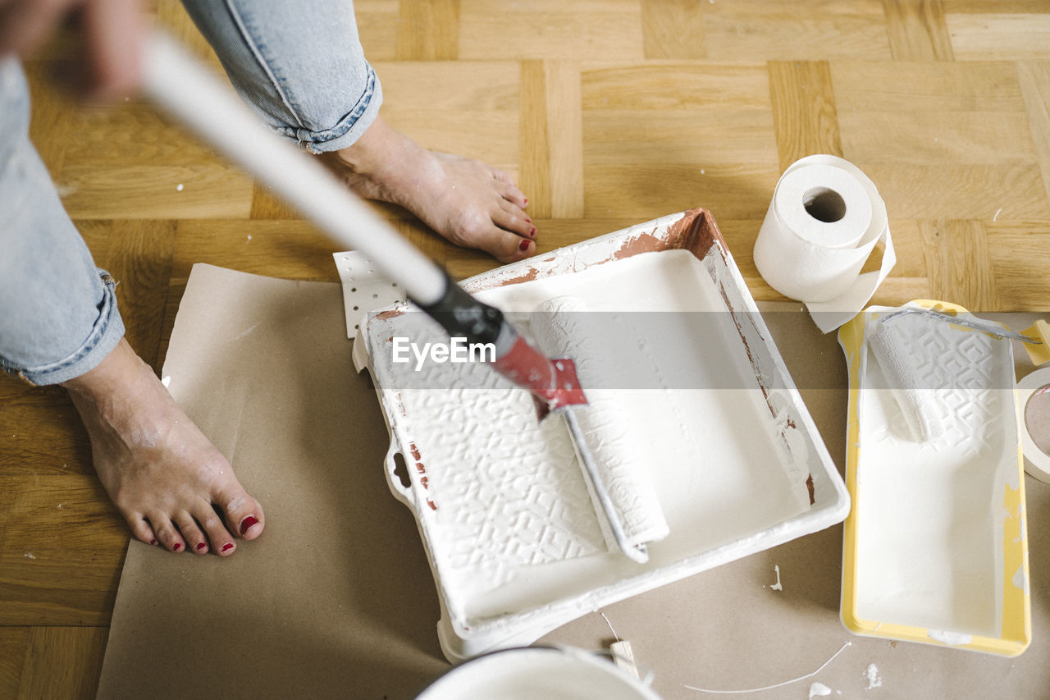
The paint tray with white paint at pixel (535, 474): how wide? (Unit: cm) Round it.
Something like 32 cm.
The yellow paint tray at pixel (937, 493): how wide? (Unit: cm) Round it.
Something like 14 cm.
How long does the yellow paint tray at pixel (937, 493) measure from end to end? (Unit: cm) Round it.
Somewhere around 28 cm.
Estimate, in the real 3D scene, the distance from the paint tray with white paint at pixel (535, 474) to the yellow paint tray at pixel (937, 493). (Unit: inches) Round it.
It's about 13 in.
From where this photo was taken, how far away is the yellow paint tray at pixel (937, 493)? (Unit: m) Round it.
0.77 m, roughly.
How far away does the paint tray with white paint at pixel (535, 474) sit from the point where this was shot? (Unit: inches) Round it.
Maybe 30 in.
